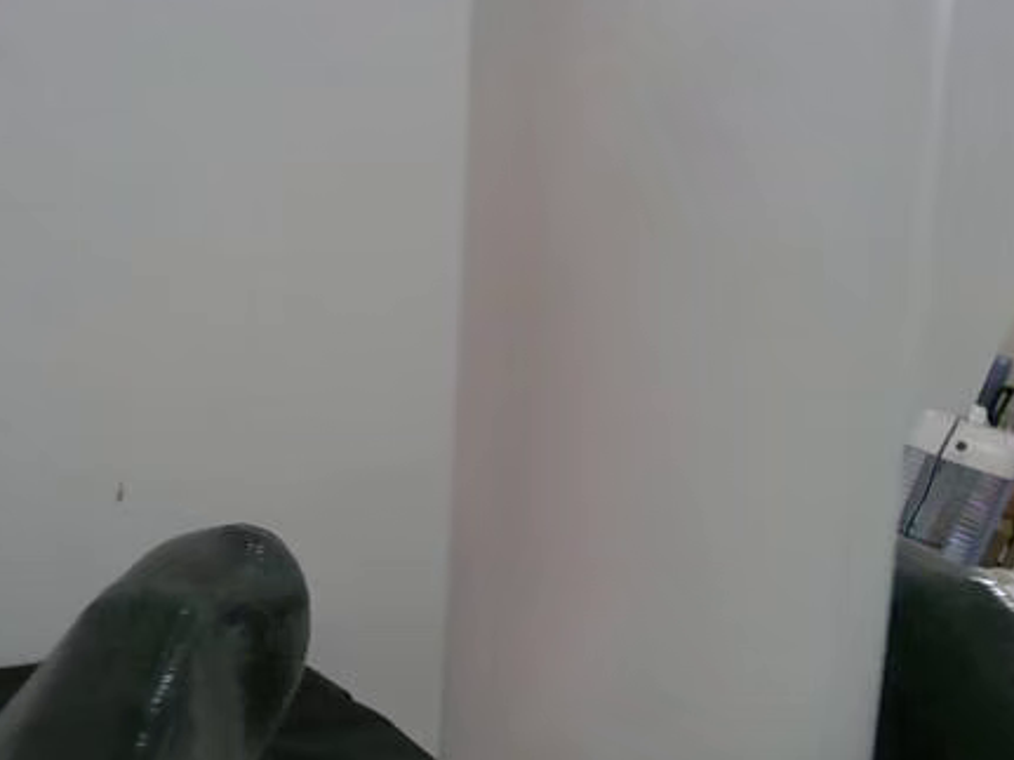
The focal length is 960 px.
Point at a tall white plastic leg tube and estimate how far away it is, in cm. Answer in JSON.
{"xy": [706, 125], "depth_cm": 5.9}
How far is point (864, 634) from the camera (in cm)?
6.6
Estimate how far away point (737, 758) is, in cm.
6.2
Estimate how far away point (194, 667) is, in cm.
6.8
